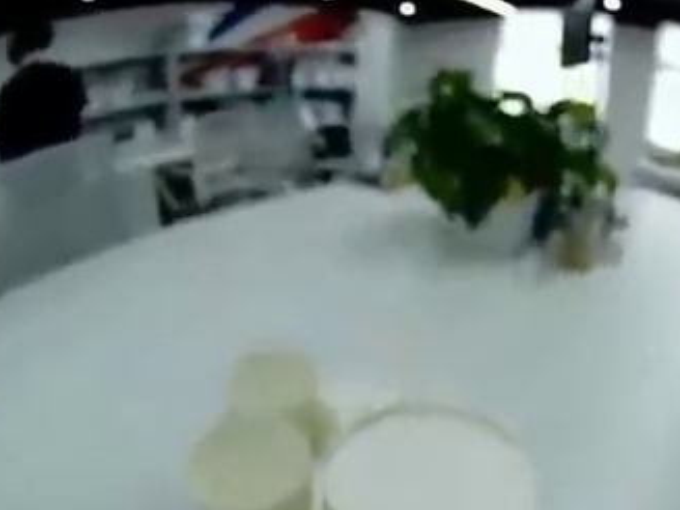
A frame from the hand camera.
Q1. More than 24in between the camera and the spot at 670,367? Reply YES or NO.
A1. NO

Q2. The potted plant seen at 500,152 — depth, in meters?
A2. 0.602m

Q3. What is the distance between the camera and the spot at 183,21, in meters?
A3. 4.464m

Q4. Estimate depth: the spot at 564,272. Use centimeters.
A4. 64.3cm

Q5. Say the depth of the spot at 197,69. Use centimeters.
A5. 471.0cm

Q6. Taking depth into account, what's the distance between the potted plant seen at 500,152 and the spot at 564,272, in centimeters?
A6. 22.2cm

